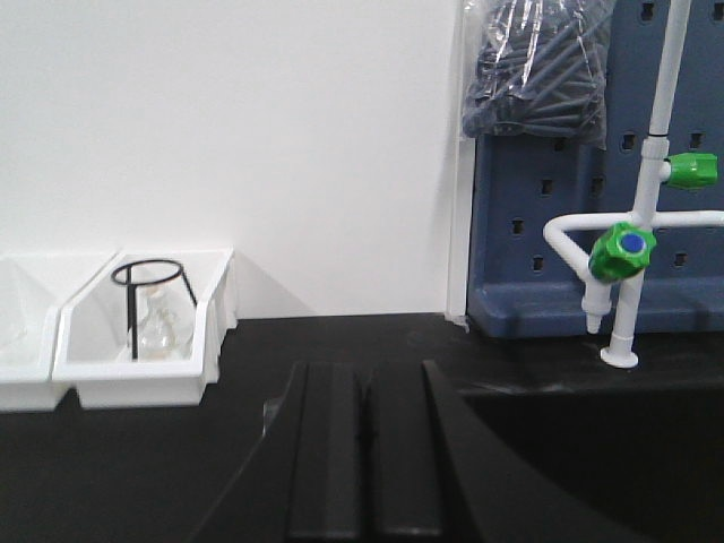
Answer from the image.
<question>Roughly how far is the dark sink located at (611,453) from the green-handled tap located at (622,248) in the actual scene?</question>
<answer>13.8 inches</answer>
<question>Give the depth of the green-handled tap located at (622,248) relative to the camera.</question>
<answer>17.6 inches</answer>
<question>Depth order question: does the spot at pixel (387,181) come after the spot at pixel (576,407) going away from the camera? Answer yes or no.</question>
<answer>yes</answer>
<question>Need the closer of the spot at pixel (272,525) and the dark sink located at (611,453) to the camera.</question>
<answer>the spot at pixel (272,525)</answer>
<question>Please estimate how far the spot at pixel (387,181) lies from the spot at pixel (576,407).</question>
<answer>14.7 inches</answer>
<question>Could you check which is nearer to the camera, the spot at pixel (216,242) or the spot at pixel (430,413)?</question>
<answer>the spot at pixel (430,413)</answer>
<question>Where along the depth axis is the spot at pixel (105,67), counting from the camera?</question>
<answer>27.7 inches</answer>
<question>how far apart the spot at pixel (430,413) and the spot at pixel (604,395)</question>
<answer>25.1 inches</answer>
